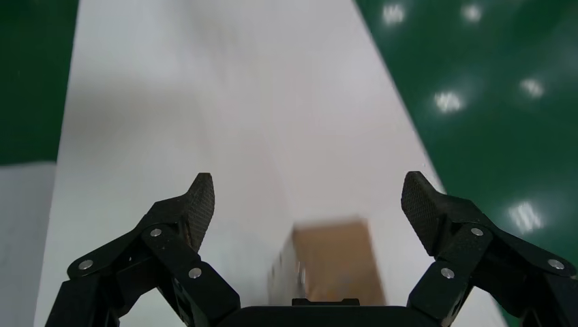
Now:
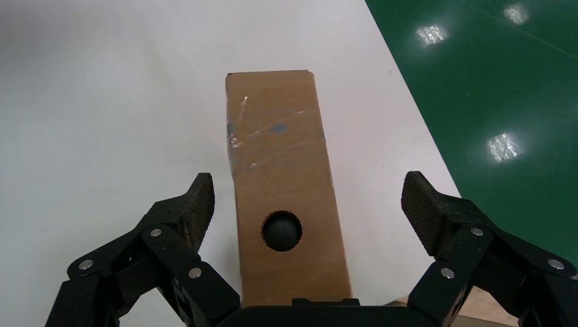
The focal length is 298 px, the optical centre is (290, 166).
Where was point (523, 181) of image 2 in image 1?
hidden
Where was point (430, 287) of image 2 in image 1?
on the gripper
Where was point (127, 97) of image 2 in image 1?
[180, 186]
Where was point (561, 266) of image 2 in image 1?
on the gripper
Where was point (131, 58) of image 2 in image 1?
[187, 149]
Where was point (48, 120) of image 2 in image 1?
[106, 203]
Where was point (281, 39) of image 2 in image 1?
[324, 141]
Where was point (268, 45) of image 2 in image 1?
[312, 146]
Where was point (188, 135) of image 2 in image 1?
[233, 228]
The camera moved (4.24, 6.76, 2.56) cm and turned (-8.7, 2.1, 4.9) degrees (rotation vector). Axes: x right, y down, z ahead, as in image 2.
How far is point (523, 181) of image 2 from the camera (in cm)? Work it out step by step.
In image 1: hidden, so can't triangulate
Estimated depth ≈ 38.9 cm
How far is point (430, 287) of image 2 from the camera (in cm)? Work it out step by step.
In image 1: it moves with the camera, so can't triangulate
Estimated depth ≈ 7.6 cm
